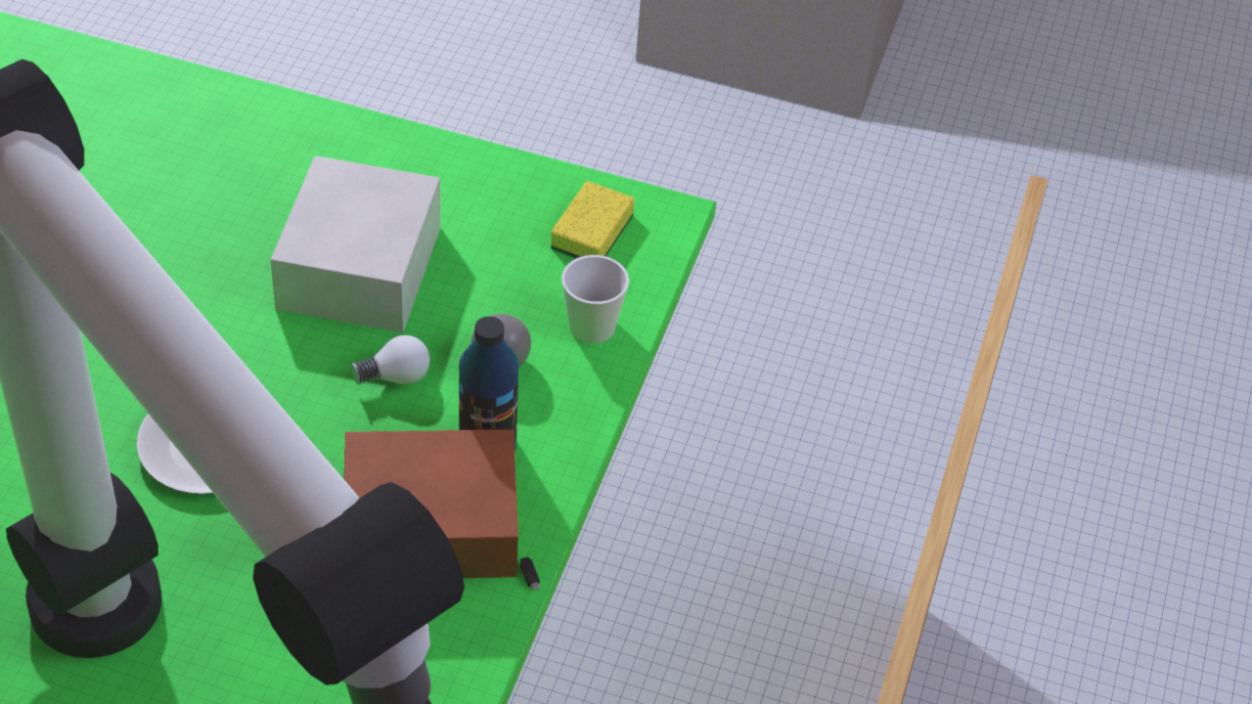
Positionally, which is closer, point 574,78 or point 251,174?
point 251,174

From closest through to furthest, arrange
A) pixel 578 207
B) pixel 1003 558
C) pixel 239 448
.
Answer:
1. pixel 239 448
2. pixel 578 207
3. pixel 1003 558

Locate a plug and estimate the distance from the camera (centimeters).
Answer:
(529, 573), 223.3 centimeters

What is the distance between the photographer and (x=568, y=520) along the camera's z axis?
229.1 centimetres

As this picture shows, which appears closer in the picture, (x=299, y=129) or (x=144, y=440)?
(x=144, y=440)

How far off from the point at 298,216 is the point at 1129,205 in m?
1.716

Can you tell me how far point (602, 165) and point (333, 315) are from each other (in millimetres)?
1263

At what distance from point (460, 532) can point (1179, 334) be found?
1.669 meters

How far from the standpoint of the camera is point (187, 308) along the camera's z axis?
1.601 metres

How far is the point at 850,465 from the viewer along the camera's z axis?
10.666 feet

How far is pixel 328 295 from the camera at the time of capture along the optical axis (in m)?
2.431

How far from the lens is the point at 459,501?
2.212 metres

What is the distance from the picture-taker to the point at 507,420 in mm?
2286

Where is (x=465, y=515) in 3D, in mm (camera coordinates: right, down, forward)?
(-163, 166, 2200)

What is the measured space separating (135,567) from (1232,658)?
1647 mm

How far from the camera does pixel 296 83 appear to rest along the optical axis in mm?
3746

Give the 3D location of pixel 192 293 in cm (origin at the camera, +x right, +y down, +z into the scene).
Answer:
(-49.4, -6.6, 247.5)

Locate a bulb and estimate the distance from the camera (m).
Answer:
(395, 363), 2.365 m

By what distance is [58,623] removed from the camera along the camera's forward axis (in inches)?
83.81
